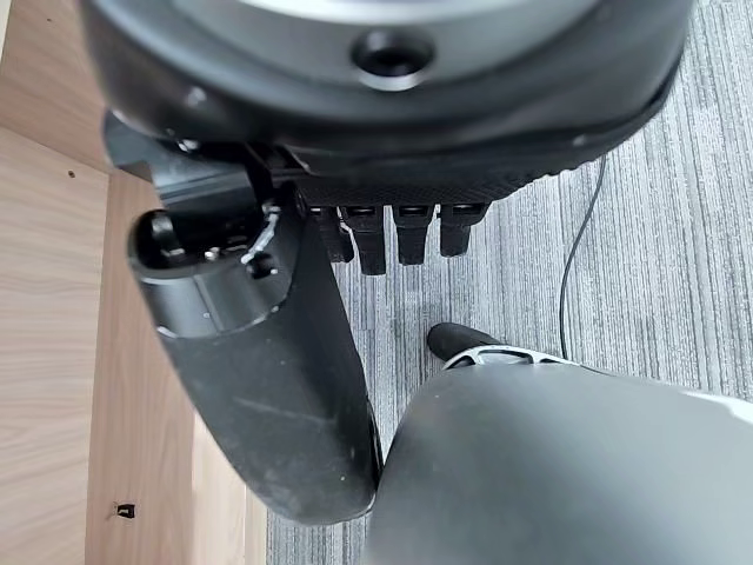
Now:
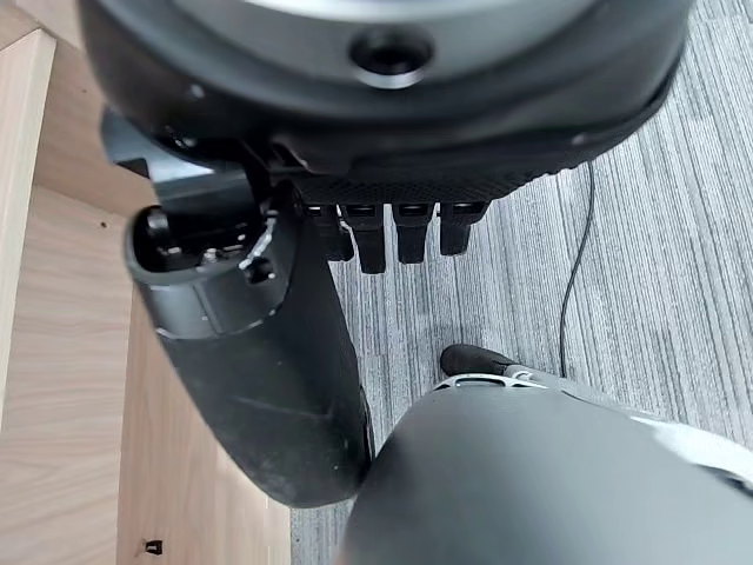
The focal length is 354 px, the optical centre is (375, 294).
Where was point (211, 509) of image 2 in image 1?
[187, 475]
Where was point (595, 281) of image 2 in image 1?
[587, 267]
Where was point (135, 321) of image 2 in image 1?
[107, 282]
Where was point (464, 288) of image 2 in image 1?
[455, 266]
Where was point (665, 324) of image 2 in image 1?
[650, 313]
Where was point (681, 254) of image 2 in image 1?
[673, 245]
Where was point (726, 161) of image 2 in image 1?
[726, 152]
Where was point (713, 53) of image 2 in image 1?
[724, 38]
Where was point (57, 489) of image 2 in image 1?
[24, 451]
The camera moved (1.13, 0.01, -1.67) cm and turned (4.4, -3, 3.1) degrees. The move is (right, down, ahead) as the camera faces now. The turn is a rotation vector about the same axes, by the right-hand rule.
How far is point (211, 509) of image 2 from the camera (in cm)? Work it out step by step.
Match in image 1: (187, 475)
Lens distortion: small
With the camera's turn undone = (187, 475) rotated by (-4.4, 3, -3.1) degrees = (213, 515)
Parallax in y = 515 - 509 = 6 px, too small to triangulate
Estimated depth: about 60.6 cm
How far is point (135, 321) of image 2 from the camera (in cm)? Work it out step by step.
Match in image 1: (107, 282)
Lens distortion: small
With the camera's turn undone = (107, 282) rotated by (-4.4, 3, -3.1) degrees = (135, 323)
Parallax in y = 323 - 321 = 2 px, too small to triangulate
Estimated depth: about 71.5 cm
